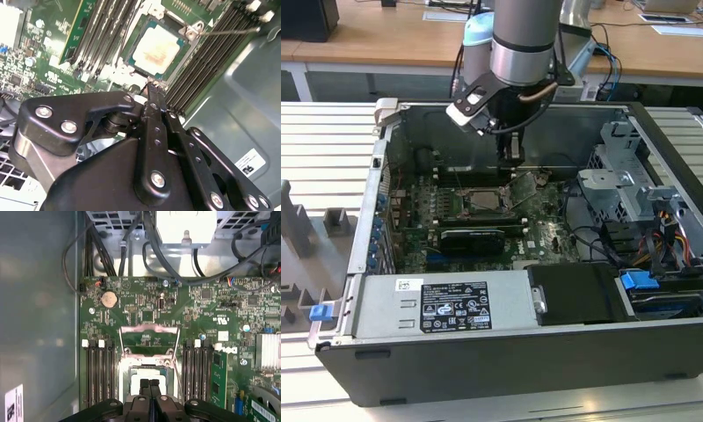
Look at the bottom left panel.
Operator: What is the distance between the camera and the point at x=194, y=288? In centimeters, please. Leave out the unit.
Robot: 22.1
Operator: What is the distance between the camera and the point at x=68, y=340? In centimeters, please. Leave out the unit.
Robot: 20.2
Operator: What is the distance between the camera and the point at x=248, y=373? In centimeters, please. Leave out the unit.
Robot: 22.0
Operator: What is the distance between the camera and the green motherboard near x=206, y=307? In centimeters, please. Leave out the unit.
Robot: 22.0
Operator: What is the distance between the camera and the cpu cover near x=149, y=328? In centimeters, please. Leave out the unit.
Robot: 22.3
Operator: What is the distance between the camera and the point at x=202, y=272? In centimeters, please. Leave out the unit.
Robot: 23.1
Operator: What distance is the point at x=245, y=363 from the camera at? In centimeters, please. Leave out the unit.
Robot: 21.8
